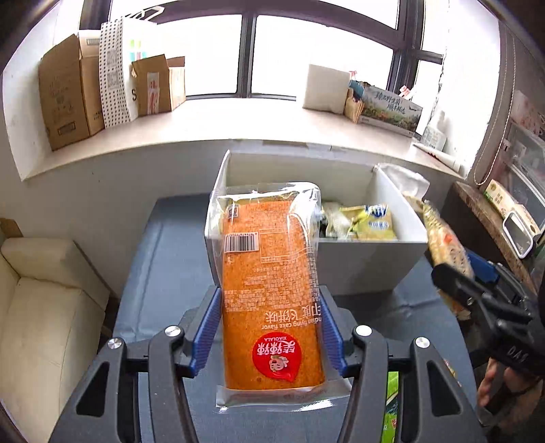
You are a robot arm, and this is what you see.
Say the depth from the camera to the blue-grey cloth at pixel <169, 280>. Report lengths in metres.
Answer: 0.290 m
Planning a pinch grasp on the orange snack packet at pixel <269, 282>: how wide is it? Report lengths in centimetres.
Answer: 5.6 cm
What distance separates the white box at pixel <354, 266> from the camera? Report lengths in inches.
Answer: 9.6 in
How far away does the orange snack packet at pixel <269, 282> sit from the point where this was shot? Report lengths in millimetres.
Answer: 121 mm
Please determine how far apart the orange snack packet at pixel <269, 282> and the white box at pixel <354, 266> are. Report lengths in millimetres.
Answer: 163 mm
